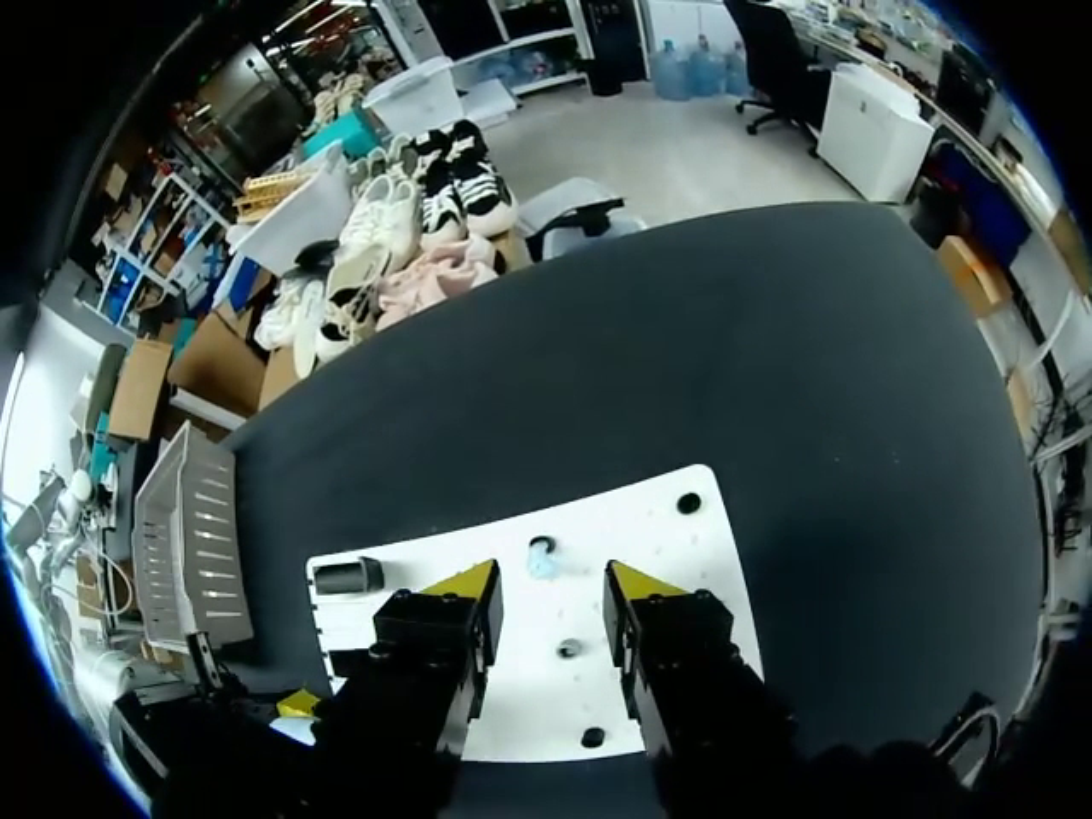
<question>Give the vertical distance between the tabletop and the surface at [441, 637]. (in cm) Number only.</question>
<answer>13.1</answer>
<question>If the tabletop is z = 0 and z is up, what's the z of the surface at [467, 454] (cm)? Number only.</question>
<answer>0.0</answer>
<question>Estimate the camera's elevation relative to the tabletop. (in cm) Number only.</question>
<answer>20.4</answer>
